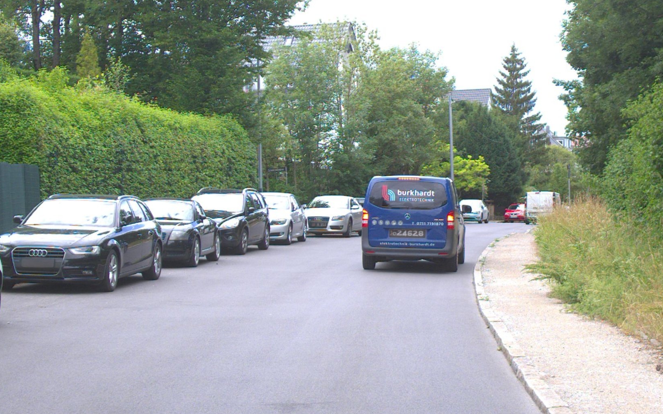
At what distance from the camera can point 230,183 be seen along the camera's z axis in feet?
144

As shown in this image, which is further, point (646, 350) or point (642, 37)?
point (642, 37)

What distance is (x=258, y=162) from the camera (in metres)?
47.2

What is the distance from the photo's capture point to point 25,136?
93.2 feet

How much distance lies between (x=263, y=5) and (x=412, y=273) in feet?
81.2

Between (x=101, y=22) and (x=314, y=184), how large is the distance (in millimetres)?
25979

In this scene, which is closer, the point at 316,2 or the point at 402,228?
the point at 402,228

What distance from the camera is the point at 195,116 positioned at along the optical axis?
42442mm

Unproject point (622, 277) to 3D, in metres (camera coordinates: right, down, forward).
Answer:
(3.28, 0.79, 15.61)

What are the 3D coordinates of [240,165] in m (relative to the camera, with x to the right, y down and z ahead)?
(-2.96, -1.32, 45.11)

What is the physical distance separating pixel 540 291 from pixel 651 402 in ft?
37.9

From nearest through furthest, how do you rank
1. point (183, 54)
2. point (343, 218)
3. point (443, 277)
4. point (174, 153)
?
point (443, 277), point (174, 153), point (343, 218), point (183, 54)

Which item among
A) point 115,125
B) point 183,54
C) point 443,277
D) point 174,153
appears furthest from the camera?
point 183,54

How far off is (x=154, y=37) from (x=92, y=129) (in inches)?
773

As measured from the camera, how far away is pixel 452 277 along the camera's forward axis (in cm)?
2599

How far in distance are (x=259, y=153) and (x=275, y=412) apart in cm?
3813

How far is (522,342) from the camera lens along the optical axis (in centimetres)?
1370

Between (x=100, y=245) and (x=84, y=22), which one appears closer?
(x=100, y=245)

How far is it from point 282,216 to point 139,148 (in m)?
4.83

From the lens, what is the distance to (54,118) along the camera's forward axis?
2899 centimetres

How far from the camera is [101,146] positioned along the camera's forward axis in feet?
103

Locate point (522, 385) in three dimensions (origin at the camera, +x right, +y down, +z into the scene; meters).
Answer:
(1.55, 1.44, 11.20)

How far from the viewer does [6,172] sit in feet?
83.6
